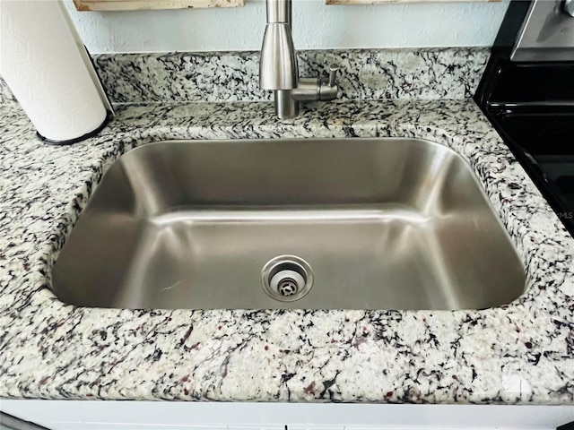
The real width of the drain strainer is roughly 10.3 cm.
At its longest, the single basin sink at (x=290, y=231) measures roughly 88.9 cm.
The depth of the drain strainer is 94.5 cm.
